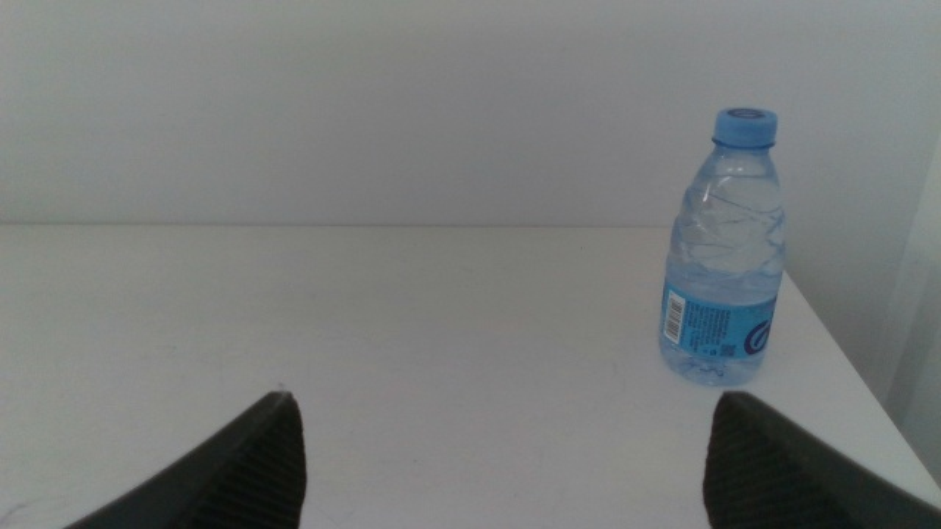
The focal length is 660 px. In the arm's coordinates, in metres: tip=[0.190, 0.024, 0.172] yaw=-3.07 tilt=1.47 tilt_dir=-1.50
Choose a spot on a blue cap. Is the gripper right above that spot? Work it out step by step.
Blue cap: pixel (746, 125)
Where the gripper would land: below the image
Error right in the image ≈ 0.138 m
Error up in the image ≈ 0.254 m
Image right, in the arm's axes = (cos(yaw), sin(yaw)) = (cos(-3.07), sin(-3.07)) = (-0.997, -0.072)
Image up, in the arm's axes = (-sin(yaw), cos(yaw)) = (0.072, -0.997)
Move = error right × image right + error up × image up = 0.138 × (-0.997, -0.072) + 0.254 × (0.072, -0.997) = (-0.119, -0.263) m
Goal = tip + move = (0.190, 0.024) + (-0.119, -0.263) = (0.071, -0.239) m
Distance to move = √((-0.119)² + (-0.263)²) = 0.289 m
Lined up (within 0.02 m)? 0.289 ≥ 0.02, so no
